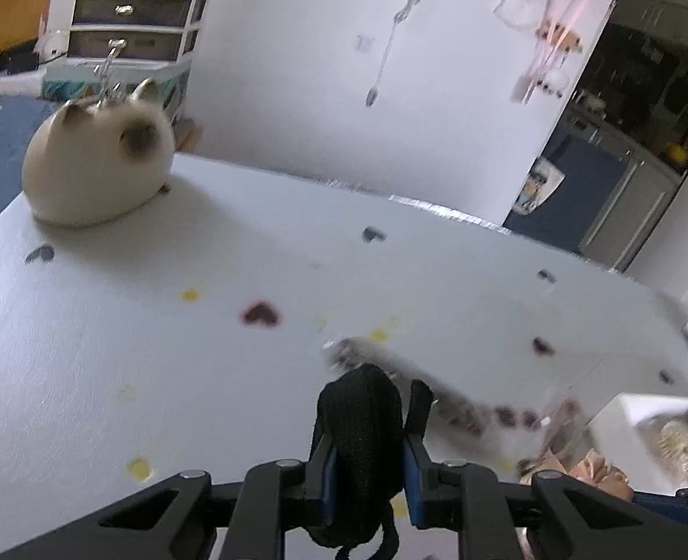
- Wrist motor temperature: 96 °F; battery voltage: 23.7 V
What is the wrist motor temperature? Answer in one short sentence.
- The wrist motor temperature is 96 °F.
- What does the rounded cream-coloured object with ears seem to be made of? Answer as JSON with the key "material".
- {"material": "ceramic"}
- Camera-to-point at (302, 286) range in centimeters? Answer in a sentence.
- The range from the camera to the point at (302, 286) is 39.1 centimetres.
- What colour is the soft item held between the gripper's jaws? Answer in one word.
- Black
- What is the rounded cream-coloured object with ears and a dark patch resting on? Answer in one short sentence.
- It is resting on the white table.
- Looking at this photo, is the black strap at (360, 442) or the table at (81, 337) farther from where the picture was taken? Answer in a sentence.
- In this photo, of the black strap at (360, 442) and the table at (81, 337), the more distant one is the table.
